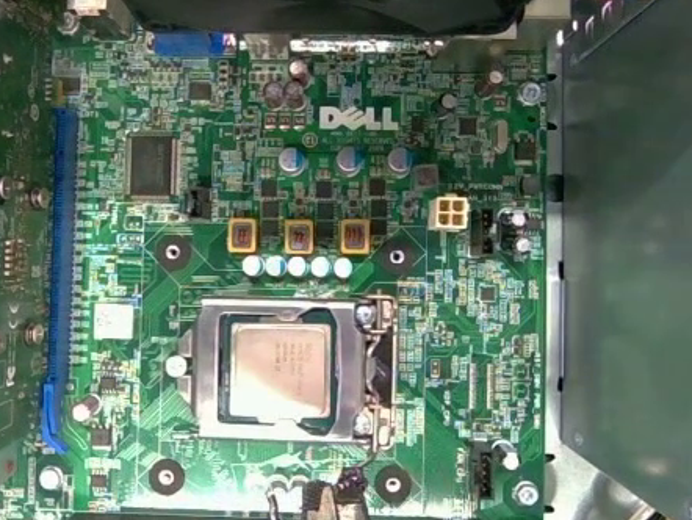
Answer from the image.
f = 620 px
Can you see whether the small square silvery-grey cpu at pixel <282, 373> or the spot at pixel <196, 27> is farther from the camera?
It's the small square silvery-grey cpu at pixel <282, 373>.

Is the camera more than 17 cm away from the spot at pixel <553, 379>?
Yes.

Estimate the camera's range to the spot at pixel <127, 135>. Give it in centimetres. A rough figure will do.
Approximately 21 cm.

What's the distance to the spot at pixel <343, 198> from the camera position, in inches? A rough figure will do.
I'd estimate 8 in.

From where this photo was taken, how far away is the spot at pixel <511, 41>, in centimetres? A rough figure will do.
It's about 19 cm away.

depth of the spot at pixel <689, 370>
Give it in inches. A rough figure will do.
6 in.

